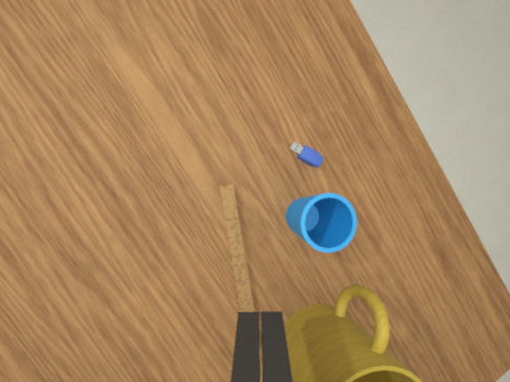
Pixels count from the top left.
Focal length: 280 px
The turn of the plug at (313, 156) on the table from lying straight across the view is 29°.
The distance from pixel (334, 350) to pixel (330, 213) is 11.2 centimetres.
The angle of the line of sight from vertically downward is 9°.
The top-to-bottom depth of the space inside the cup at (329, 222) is 6.1 centimetres.
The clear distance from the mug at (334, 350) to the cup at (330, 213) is 4.2 centimetres.
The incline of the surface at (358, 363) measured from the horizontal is 90°.
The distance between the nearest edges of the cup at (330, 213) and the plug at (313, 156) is 3.2 centimetres.
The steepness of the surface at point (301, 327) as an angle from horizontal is 90°.
